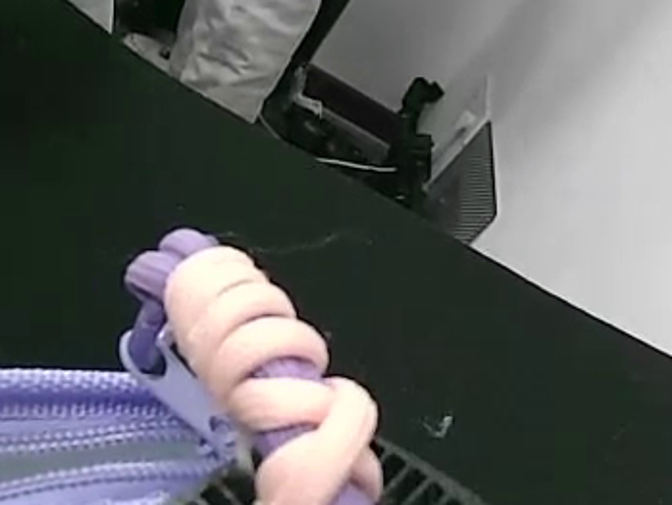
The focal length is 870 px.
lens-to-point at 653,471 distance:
556 mm.
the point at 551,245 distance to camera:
1230 mm.
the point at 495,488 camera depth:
476 mm.
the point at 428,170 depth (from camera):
1764 mm.
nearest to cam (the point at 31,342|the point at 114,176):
The point at 31,342.
